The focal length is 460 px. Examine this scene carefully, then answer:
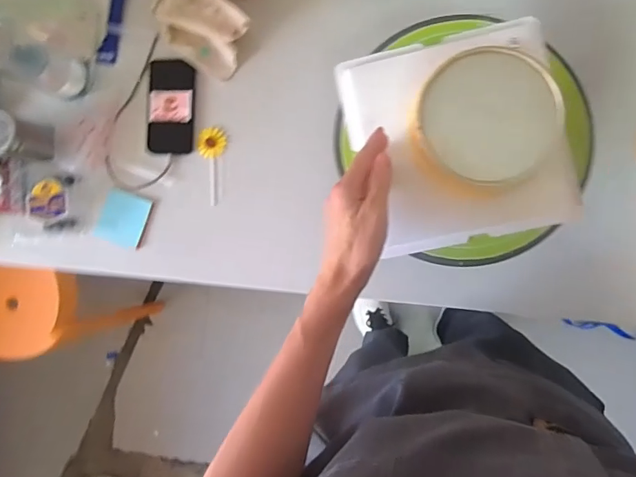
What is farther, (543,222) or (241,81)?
(241,81)

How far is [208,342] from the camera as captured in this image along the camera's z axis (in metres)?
1.545

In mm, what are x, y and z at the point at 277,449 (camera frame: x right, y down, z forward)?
(-31, 164, 379)

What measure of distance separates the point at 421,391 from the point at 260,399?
0.160m

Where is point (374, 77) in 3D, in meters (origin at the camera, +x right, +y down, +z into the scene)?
(0.064, -0.183, 0.506)

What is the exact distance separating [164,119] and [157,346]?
1056 mm

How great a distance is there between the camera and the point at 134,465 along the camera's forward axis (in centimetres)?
166.1

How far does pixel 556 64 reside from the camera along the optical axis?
1.654 feet

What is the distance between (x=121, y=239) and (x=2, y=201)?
18.0cm

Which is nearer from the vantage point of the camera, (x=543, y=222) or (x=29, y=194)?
(x=543, y=222)

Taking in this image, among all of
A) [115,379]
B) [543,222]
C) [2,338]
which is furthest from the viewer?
[115,379]

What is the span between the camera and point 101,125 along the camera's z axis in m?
0.700

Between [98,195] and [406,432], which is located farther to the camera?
[98,195]

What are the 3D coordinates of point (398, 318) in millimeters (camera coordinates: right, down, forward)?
(246, 237, 1413)

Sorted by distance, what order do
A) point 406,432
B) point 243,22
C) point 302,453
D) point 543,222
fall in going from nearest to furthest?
point 406,432 → point 302,453 → point 543,222 → point 243,22

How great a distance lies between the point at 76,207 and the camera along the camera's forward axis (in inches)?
28.04

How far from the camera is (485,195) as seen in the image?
0.508 metres

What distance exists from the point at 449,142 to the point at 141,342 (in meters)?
1.400

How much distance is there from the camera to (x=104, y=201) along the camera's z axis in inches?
28.54

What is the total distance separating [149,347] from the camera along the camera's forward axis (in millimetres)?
1565

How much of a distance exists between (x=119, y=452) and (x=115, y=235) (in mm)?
1200

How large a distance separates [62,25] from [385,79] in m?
0.500

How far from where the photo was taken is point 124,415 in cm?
157.3
